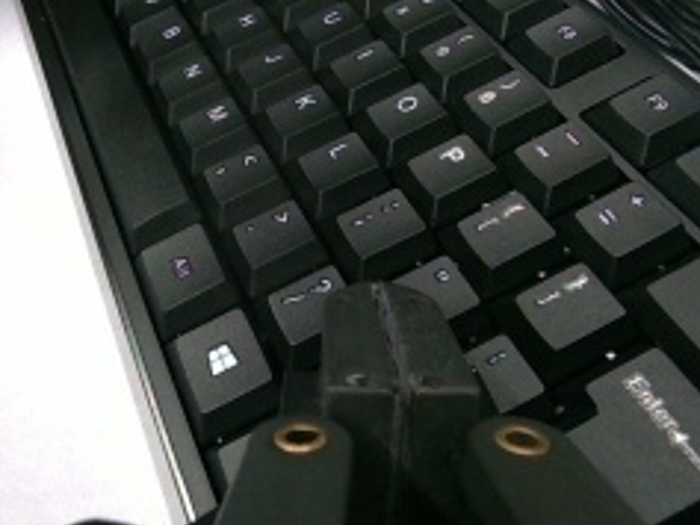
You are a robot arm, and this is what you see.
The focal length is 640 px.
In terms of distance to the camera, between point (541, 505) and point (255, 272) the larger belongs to point (255, 272).
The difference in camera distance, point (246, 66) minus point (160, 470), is 0.038 m.
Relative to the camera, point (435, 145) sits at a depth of 0.140 m.
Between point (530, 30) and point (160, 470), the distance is 0.124 m.
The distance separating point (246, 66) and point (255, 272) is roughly 0.062 m.
